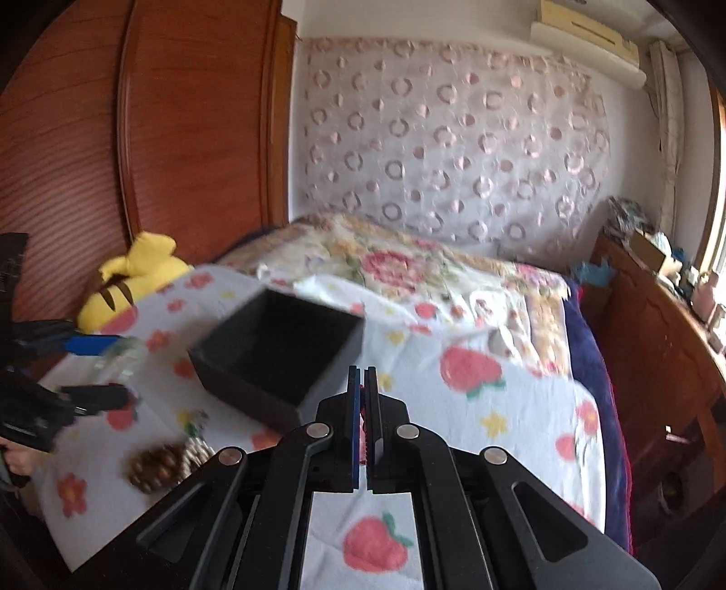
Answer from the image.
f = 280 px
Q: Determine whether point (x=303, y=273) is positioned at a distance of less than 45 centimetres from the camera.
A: nope
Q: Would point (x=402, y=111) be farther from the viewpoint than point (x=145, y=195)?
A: yep
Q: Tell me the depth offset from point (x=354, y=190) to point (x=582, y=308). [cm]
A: -75 centimetres
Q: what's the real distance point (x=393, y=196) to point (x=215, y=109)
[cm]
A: 144 centimetres
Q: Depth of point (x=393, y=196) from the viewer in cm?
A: 196 centimetres
